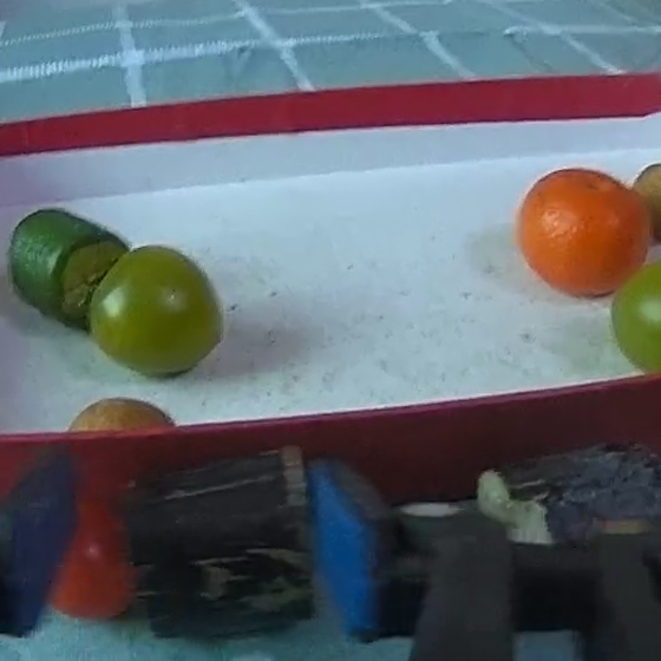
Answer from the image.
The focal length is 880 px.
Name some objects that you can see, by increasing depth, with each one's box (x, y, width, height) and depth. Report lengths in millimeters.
- small brown fruit: [68, 398, 107, 34], 186 mm
- green tomato: [90, 246, 133, 131], 230 mm
- cucumber piece: [7, 209, 120, 120], 251 mm

